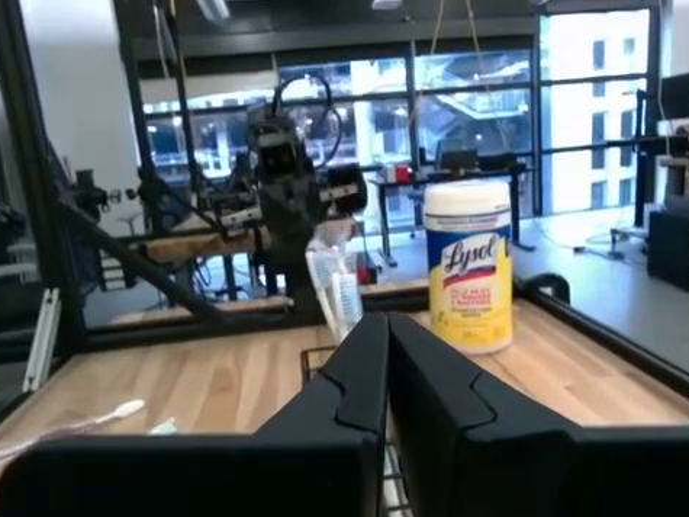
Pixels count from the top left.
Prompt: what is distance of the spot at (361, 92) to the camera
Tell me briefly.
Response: The depth is 4.65 m.

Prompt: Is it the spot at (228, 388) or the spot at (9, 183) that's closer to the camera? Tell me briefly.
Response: That's the spot at (228, 388).

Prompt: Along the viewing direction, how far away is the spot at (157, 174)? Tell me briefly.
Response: Somewhere near 2.27 m.

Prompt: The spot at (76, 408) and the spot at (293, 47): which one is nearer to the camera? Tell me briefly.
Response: The spot at (76, 408), by the look of it.

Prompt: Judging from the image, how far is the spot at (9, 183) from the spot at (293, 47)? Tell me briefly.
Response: 2.65 m or so.

